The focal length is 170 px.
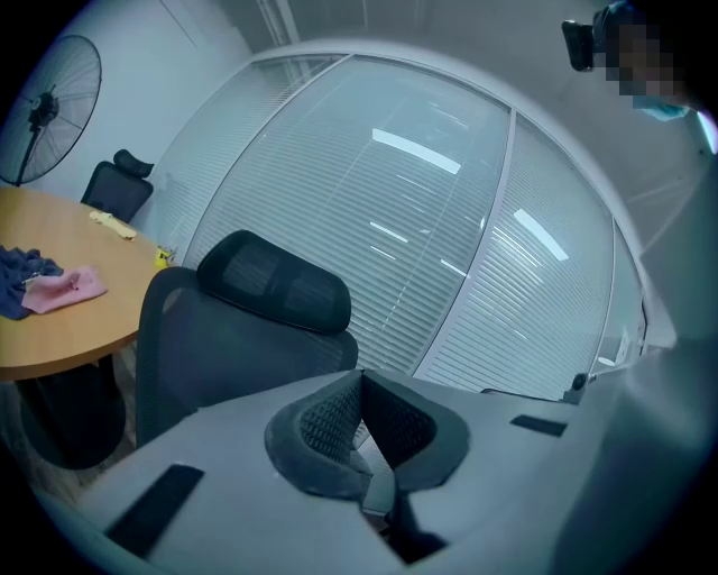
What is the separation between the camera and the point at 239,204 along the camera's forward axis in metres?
0.569

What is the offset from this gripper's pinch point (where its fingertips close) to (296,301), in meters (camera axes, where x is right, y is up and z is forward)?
(-0.160, 0.016, 0.282)

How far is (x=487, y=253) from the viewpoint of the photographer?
51.2cm

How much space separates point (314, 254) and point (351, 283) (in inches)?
6.29

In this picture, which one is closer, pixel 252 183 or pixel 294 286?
pixel 294 286

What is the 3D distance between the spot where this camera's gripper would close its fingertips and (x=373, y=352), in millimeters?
456

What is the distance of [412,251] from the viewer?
539mm

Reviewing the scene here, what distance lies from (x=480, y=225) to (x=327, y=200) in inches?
22.40

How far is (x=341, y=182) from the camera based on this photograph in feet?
1.827

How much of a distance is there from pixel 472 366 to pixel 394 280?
0.415 metres

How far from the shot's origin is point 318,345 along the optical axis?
0.424 m

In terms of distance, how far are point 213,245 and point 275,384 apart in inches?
24.34

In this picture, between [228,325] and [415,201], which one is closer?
[228,325]

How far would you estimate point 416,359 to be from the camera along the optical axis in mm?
526

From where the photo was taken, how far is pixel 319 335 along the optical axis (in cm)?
43.3

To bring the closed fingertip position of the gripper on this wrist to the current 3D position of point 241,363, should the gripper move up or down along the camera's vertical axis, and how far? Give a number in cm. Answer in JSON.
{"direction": "down", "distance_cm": 11.0}

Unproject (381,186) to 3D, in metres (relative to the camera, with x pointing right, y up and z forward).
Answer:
(0.079, 0.353, 0.551)

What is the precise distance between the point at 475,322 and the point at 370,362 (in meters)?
0.377

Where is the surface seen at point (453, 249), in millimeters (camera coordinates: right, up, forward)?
(324, 125, 533)

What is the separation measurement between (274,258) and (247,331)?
17.7 centimetres

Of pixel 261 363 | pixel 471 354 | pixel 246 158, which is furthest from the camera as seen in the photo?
pixel 246 158

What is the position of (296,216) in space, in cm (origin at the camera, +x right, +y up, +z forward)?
(-22.5, 25.0, 55.9)

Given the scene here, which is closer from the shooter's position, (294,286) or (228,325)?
(228,325)

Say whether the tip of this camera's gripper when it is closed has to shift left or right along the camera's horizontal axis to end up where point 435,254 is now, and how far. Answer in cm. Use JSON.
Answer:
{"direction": "right", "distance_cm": 24.7}

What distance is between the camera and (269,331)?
35.5 centimetres

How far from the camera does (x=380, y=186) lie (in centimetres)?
55.1

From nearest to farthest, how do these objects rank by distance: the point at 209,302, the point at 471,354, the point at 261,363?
the point at 209,302 → the point at 261,363 → the point at 471,354
